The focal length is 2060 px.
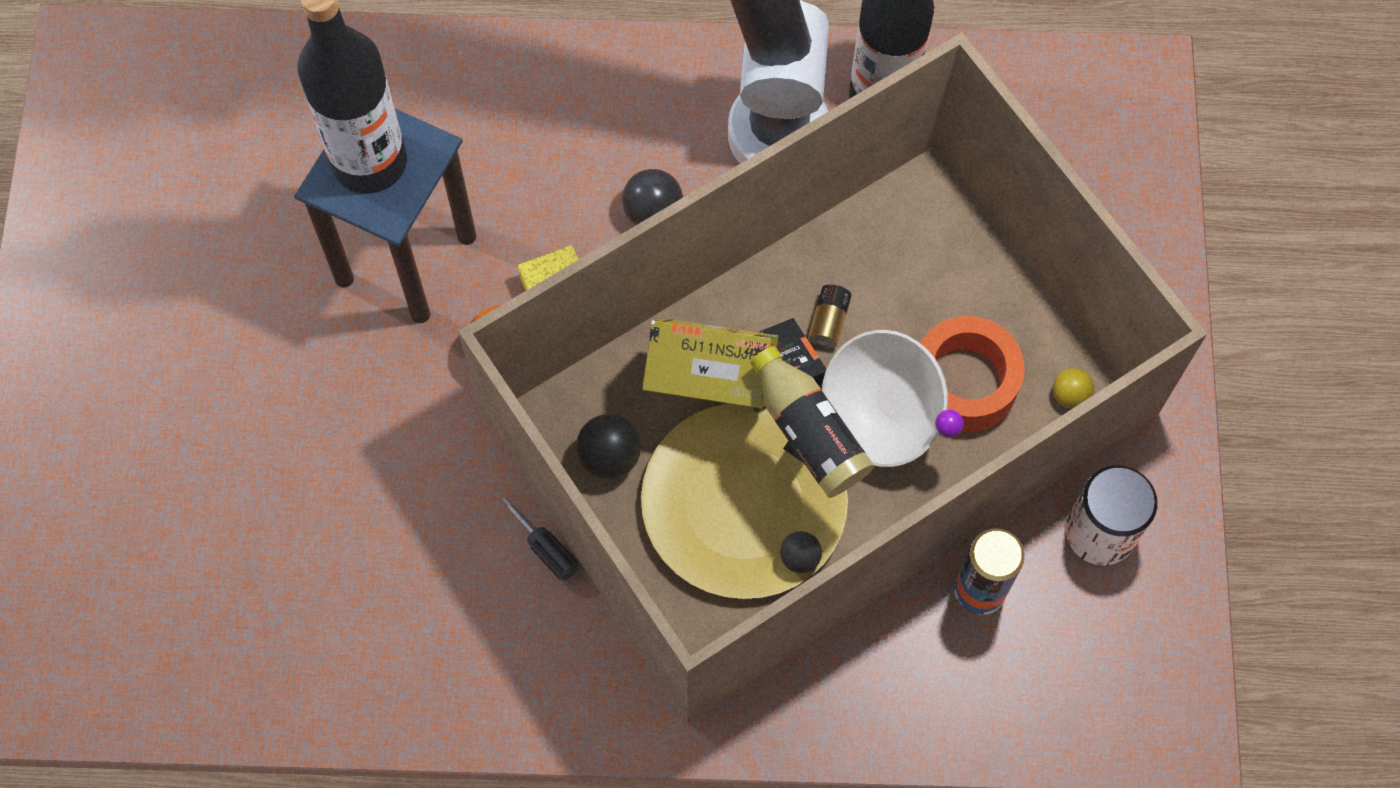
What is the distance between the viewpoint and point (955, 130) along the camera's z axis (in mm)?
2229

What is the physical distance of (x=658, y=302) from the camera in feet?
7.217

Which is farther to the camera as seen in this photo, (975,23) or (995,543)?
(975,23)

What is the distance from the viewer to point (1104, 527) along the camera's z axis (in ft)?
6.660

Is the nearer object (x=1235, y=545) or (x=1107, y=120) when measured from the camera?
(x=1107, y=120)

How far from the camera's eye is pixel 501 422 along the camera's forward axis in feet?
6.798

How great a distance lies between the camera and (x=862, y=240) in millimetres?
2258

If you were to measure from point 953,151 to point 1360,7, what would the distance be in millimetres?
1333

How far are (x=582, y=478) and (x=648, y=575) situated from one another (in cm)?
12.6

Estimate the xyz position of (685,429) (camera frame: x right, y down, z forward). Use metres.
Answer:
(-0.015, 0.037, 2.160)

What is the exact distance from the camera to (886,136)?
2190mm

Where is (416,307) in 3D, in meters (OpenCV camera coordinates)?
(-0.300, -0.092, 2.183)

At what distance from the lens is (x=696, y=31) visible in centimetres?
235.5

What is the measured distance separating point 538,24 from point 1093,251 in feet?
2.299

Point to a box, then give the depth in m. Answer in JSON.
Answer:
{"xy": [705, 362], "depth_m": 2.067}

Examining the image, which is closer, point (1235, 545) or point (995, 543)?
point (995, 543)

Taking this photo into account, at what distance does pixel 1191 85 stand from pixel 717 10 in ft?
3.669

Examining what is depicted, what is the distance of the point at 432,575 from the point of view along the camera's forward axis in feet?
6.961
